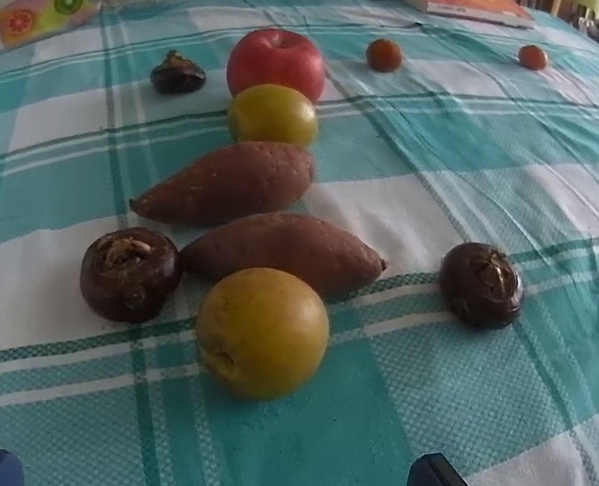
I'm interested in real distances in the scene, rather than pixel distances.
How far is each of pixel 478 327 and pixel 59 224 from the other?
0.225 m

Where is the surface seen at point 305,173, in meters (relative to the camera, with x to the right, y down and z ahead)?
(0.004, -0.036, 0.244)

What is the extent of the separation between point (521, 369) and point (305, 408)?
0.105 m

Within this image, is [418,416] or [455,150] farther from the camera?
[455,150]

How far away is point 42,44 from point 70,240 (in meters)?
0.350

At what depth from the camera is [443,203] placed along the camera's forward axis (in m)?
0.273

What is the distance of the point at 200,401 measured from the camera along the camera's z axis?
17.4 centimetres

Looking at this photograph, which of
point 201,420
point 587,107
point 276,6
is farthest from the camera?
point 276,6

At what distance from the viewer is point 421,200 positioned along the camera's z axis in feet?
0.896

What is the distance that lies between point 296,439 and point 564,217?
23.5 cm

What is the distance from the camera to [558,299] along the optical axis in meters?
0.230

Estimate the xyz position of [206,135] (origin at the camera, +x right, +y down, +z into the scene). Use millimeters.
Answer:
(-60, -73, 305)

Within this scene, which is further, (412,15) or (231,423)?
(412,15)

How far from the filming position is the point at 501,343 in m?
0.206

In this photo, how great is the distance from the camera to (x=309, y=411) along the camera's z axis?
0.175 m

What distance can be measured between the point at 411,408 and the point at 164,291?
114mm

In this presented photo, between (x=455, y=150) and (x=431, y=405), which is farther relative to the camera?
(x=455, y=150)

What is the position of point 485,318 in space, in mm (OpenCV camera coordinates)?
(86, 31, 203)

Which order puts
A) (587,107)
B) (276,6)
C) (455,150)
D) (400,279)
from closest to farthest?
(400,279) → (455,150) → (587,107) → (276,6)

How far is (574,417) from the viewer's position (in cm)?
18.1

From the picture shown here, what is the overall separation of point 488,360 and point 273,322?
4.29 inches

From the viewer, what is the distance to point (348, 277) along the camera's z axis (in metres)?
0.197

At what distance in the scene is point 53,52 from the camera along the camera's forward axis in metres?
0.419
